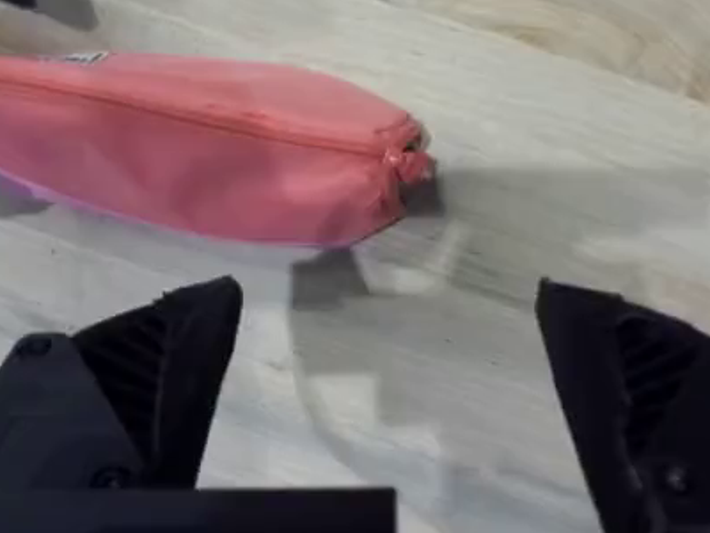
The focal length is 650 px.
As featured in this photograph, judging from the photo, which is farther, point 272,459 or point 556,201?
point 272,459

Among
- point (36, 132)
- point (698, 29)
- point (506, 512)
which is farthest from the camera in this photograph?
point (506, 512)

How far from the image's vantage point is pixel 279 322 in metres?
0.366

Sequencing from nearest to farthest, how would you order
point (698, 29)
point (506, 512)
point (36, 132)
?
point (36, 132) → point (698, 29) → point (506, 512)

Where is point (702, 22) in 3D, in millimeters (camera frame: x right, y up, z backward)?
(183, 129, -330)

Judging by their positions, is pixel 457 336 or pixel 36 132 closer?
pixel 36 132

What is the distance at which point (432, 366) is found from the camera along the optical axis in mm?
360

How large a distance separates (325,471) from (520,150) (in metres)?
0.209

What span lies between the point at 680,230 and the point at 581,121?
0.079 metres

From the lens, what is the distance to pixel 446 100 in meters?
0.347

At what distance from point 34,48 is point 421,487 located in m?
0.326

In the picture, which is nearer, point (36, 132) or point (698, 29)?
point (36, 132)

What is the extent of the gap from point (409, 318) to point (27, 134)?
0.206 metres

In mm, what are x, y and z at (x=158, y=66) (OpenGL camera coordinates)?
(-89, 91, -299)

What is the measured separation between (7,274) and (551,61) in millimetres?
325

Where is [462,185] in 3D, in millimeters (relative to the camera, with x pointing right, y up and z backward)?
(59, 44, -350)

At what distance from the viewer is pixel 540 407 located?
14.02 inches

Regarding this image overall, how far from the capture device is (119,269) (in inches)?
14.68

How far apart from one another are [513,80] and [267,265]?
0.168 m

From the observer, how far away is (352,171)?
0.285 m

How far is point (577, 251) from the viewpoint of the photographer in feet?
1.138

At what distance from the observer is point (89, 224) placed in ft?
1.221

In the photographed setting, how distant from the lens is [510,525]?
0.363m
